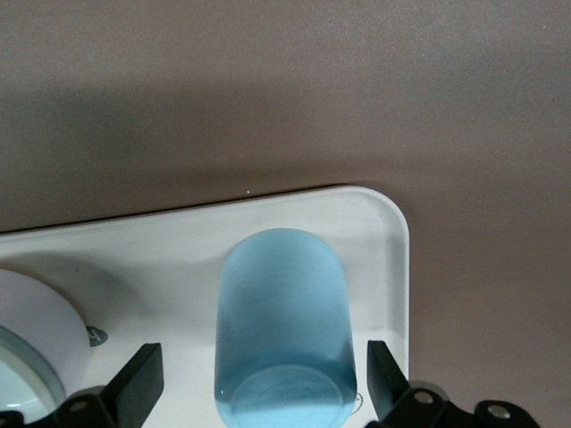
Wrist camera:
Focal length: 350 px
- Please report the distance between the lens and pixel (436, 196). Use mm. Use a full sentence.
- Relative to the camera, pixel (436, 196) sits at a depth of 199 mm.
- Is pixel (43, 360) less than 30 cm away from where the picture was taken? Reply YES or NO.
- YES
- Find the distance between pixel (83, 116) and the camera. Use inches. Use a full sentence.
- The distance from the camera to pixel (83, 116) is 7 in.
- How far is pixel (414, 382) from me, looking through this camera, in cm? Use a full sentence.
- Pixel (414, 382) lies at roughly 23 cm from the camera.
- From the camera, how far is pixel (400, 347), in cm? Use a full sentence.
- The range from the camera to pixel (400, 347) is 23 cm.
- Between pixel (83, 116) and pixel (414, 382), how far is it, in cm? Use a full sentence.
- The distance from pixel (414, 382) to pixel (83, 116) is 25 cm.
